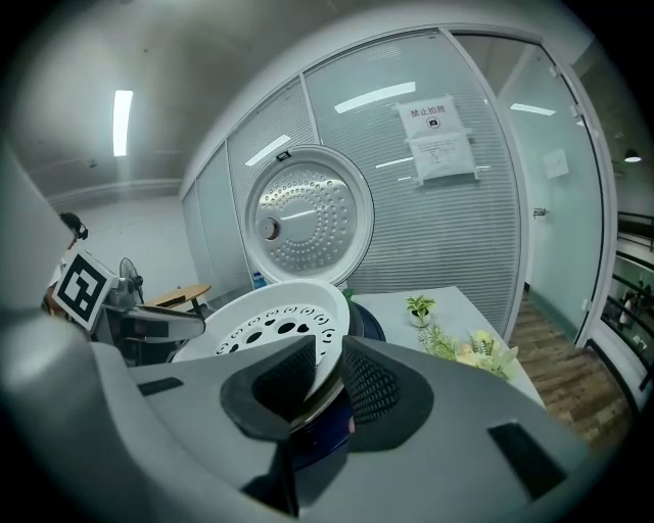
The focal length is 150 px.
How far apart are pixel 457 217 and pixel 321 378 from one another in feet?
3.081

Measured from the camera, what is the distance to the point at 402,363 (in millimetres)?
63

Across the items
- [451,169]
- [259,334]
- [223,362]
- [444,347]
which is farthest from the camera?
[451,169]

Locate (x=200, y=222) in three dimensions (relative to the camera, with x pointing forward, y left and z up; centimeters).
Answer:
(200.2, 196.1, 60.0)

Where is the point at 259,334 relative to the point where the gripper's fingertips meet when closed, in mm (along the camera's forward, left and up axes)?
(77, 81, -45)

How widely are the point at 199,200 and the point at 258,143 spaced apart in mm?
1536

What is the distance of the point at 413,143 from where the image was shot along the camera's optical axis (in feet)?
2.081

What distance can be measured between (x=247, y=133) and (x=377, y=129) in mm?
1245

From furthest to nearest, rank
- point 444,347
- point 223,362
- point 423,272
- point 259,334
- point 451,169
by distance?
1. point 423,272
2. point 451,169
3. point 444,347
4. point 259,334
5. point 223,362

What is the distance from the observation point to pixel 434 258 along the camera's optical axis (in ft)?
2.488

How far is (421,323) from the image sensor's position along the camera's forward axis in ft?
1.252

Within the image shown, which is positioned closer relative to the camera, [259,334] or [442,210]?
[259,334]

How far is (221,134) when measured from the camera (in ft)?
4.360

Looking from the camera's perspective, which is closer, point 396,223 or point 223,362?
point 223,362

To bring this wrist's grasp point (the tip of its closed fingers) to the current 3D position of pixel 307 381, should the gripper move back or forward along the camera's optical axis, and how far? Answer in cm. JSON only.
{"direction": "back", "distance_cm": 1.8}

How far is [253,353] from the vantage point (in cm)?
7.1

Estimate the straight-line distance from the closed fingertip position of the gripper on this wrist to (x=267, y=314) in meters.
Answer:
0.131

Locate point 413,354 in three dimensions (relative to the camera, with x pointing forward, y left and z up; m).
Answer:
(0.069, -0.047, -0.051)

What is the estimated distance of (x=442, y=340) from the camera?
23.6cm

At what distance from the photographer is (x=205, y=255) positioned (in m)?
2.163

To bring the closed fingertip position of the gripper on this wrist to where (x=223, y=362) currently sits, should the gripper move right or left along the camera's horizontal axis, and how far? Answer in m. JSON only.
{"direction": "left", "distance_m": 0.042}

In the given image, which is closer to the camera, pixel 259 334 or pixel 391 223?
pixel 259 334

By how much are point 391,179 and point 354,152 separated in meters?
0.280

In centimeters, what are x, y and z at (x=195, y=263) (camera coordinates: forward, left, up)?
(253.7, 258.2, -5.5)

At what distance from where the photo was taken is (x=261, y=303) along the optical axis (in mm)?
219

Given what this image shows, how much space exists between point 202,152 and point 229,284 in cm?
197.4

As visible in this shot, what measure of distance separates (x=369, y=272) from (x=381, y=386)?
0.934 metres
